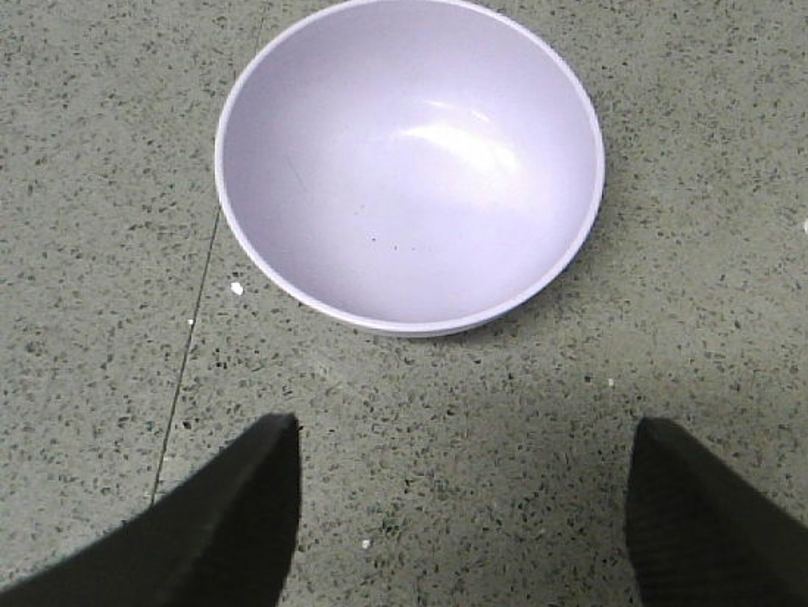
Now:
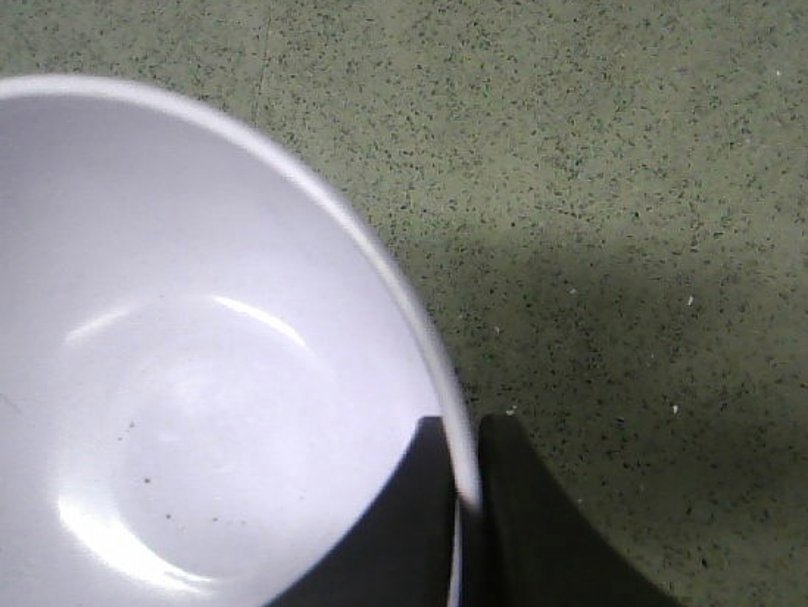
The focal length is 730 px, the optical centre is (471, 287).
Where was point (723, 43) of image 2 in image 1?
out of view
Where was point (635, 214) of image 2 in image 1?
[673, 16]
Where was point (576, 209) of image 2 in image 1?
[615, 7]
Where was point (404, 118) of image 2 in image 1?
out of view
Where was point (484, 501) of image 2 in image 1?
on the gripper
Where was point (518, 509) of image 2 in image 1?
on the gripper
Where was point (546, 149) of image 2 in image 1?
out of view
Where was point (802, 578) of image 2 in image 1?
out of view
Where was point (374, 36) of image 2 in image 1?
out of view
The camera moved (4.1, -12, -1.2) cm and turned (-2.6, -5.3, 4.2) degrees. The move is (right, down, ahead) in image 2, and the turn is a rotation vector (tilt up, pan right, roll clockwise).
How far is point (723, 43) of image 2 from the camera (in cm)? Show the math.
Match in image 1: out of view, so can't triangulate
Estimated depth ≈ 38.3 cm
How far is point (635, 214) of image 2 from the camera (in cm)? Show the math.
Match in image 1: (673, 16)
Lens distortion: small
With the camera's turn undone = (673, 16) rotated by (2.6, 5.3, -4.2) degrees = (729, -49)
Parallax in y = -49 - 214 = -263 px
Pixels from centre = -49 - 287 = -336 px
Depth = (focal length × move down - pixels from centre × move ahead) / parallax = (730 × (-12) - (-336) × (-1.2)) / (-263) = (-8760 - 403.2) / (-263) = -9163.2 / (-263) = 34.8 cm
